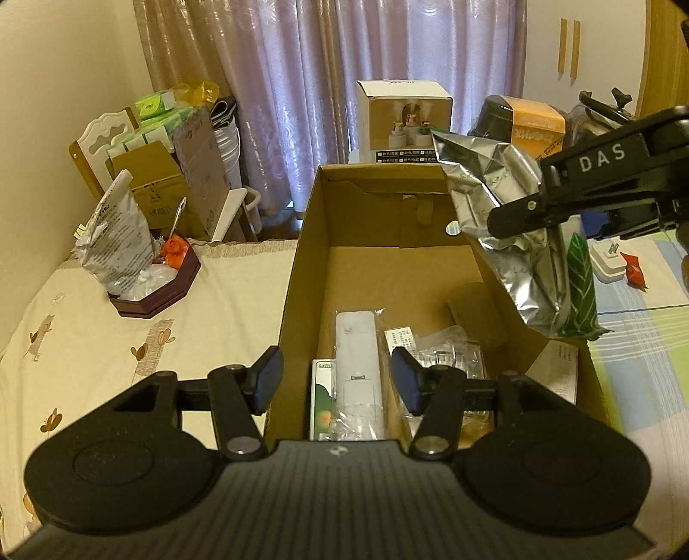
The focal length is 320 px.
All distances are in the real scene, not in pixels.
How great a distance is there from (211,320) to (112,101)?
1.35m

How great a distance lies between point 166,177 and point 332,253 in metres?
0.70

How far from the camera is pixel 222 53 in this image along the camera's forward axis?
3.783ft

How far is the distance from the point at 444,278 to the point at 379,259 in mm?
90

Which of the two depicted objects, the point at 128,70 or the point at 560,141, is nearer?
the point at 560,141

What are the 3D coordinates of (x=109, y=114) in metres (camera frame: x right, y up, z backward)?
(-0.877, 0.617, -0.881)

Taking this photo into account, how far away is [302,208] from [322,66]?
0.77 m

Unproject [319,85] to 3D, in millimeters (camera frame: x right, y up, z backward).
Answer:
(-83, 835, -1236)

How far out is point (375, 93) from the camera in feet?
1.34

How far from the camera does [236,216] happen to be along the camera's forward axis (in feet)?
3.99

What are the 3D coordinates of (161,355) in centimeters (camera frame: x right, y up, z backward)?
(-41.9, -18.8, -66.4)

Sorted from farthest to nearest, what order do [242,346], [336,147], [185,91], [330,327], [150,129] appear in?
[336,147], [185,91], [150,129], [242,346], [330,327]

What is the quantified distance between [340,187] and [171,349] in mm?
570

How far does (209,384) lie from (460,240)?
0.41 meters

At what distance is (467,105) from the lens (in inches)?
50.13

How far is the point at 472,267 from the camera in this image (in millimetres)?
401

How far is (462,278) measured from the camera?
39.1 centimetres

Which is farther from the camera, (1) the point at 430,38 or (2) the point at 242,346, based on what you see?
(1) the point at 430,38

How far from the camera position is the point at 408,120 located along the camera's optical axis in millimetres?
427

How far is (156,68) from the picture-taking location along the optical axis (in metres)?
1.18

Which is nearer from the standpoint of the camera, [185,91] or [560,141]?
[560,141]

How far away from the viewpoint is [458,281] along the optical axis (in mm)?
389

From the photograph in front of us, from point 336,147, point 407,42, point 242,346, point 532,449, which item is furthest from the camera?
point 336,147
